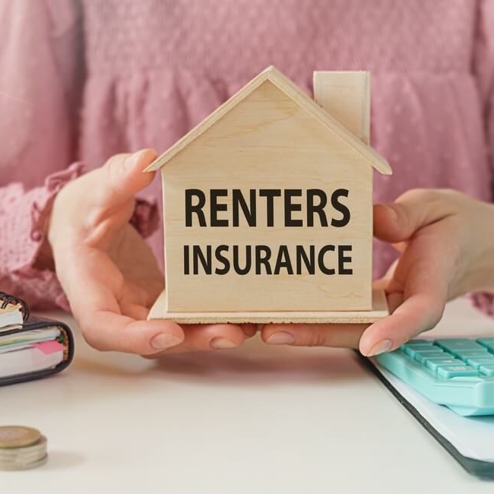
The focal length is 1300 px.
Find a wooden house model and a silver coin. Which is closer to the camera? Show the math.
Wooden house model: at (274, 207), depth ~ 64.7 cm
Silver coin: at (16, 451), depth ~ 53.7 cm
Depths: 53.7 < 64.7
Closer to the camera: silver coin
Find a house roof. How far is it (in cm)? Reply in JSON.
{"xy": [294, 96], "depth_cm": 62.9}
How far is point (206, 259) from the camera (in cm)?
64.8
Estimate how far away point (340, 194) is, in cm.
64.7
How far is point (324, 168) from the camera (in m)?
0.65
